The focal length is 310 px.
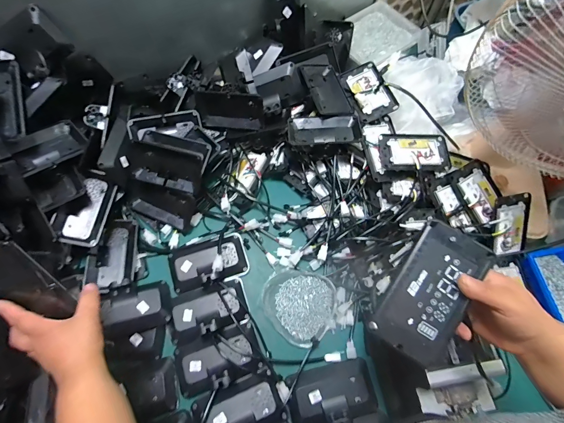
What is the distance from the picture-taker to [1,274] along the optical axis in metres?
0.420

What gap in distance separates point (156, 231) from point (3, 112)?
34.9 centimetres

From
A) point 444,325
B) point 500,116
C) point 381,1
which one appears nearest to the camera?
point 444,325

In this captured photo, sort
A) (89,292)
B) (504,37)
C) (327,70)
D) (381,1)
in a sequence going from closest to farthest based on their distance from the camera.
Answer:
(89,292), (504,37), (327,70), (381,1)

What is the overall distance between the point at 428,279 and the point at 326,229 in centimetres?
32.6

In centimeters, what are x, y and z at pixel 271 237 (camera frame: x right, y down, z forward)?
(-2.3, 5.9, 70.2)

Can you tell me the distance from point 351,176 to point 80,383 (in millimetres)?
583

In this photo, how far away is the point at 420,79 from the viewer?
27.67 inches

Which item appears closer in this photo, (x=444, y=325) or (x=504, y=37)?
(x=444, y=325)

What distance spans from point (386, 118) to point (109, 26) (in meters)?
0.659

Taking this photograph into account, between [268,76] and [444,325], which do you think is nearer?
[444,325]

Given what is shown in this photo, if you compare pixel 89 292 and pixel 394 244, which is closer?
pixel 89 292

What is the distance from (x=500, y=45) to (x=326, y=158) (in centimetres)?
36.3

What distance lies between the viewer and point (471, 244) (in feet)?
1.196

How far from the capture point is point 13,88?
23.18 inches

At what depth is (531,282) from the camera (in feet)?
2.121

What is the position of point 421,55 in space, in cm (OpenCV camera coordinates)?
(36.7, -41.0, 82.1)

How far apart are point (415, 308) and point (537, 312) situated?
0.124 metres

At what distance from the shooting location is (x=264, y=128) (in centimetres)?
73.0

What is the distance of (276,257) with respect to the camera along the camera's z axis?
682 millimetres

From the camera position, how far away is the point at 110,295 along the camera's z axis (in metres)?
0.594

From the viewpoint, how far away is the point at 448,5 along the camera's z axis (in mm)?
926

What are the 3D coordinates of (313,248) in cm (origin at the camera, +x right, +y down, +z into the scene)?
(6.8, 8.0, 68.2)
